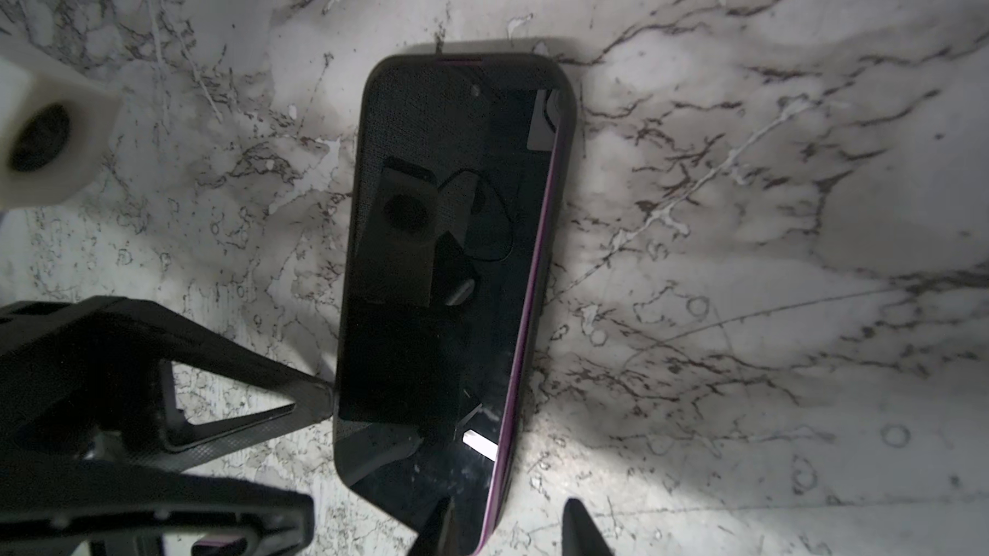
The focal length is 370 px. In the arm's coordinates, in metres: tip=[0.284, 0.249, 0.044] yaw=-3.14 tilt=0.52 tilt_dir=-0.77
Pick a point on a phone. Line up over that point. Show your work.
Phone: at (465, 131)
Where the gripper would land: (545, 456)
Offset right in the image ≈ -0.023 m
Offset up in the image ≈ 0.100 m
Image right, in the arm's axes = (cos(yaw), sin(yaw)) = (cos(-3.14), sin(-3.14)) = (-1.000, -0.002)
Image up, in the arm's axes = (-sin(yaw), cos(yaw)) = (0.002, -1.000)
Move = offset right × image right + offset up × image up = -0.023 × (-1.000, -0.002) + 0.100 × (0.002, -1.000) = (0.023, -0.100) m
Goal = tip + move = (0.284, 0.249) + (0.023, -0.100) = (0.307, 0.149) m
Distance to move = √(0.023² + (-0.100)²) = 0.103 m
Lined up to begin with (within 0.02 m)? 0.103 ≥ 0.02, so no
